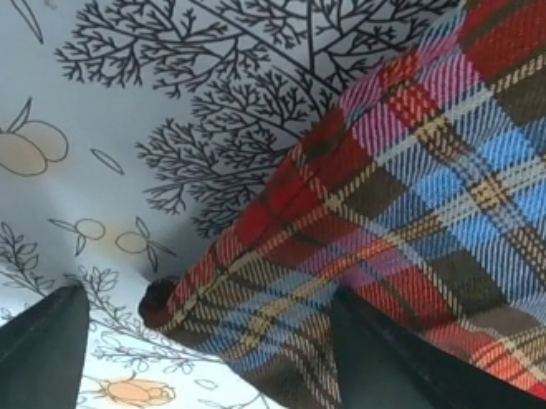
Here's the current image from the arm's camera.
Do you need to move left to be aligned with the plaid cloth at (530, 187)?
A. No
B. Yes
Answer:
A.
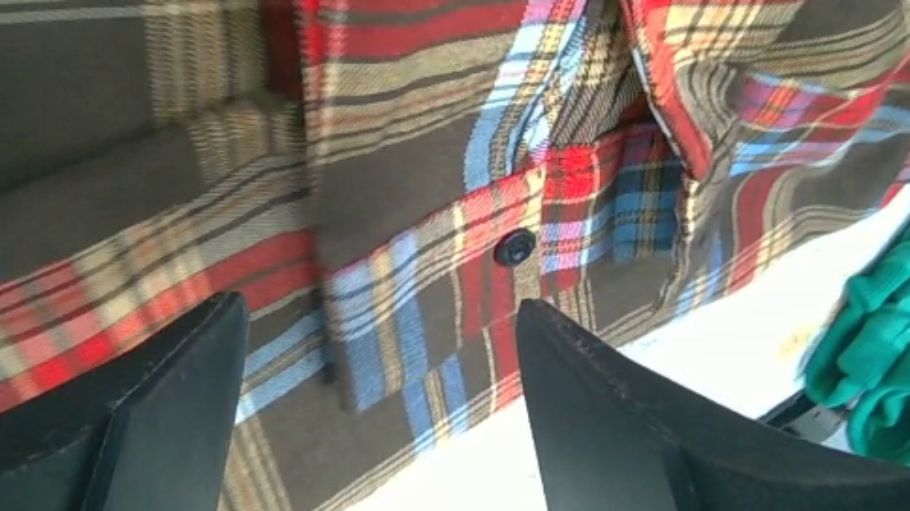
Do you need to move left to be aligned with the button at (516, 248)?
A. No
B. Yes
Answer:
A.
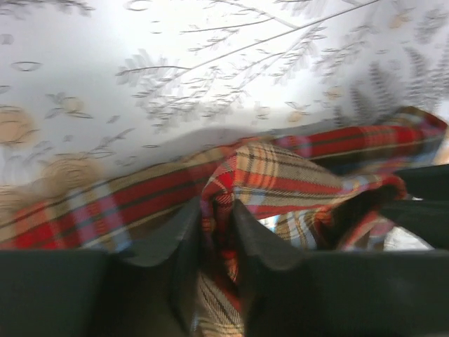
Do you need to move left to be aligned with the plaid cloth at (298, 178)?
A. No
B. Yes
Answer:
A.
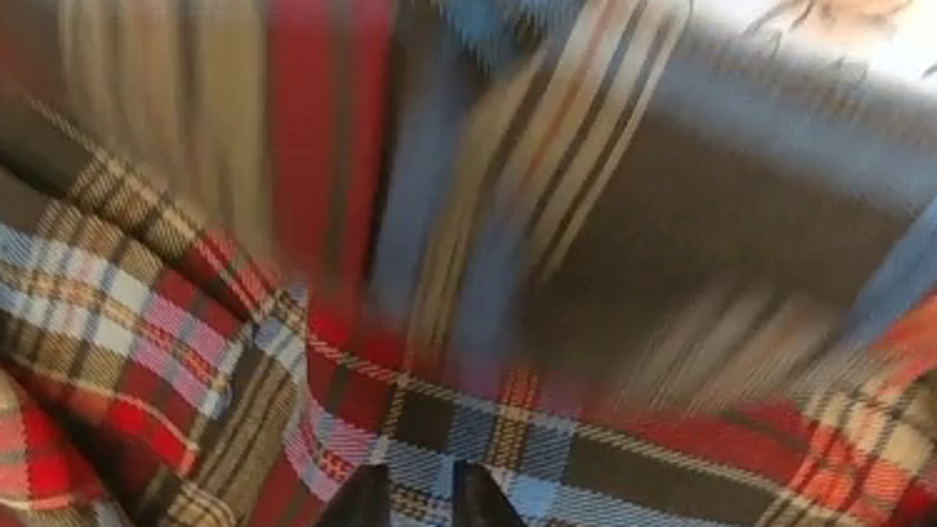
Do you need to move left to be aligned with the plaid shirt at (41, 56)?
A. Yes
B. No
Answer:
A.
